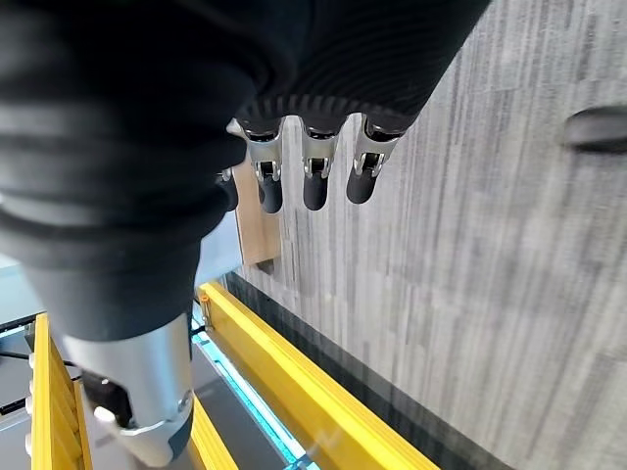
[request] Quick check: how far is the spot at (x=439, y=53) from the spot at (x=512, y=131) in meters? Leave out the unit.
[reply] 0.561
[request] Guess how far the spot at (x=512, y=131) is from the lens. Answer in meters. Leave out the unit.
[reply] 0.504
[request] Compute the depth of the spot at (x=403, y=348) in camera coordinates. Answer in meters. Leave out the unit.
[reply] 0.823
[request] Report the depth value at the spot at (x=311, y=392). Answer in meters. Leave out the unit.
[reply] 0.917
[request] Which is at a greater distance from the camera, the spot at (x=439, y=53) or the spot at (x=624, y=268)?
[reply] spot at (x=624, y=268)
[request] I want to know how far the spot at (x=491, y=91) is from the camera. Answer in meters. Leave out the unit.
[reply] 0.507
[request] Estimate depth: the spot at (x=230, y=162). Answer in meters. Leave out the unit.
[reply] 0.063
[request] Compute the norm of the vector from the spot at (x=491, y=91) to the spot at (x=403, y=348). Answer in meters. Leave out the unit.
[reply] 0.610
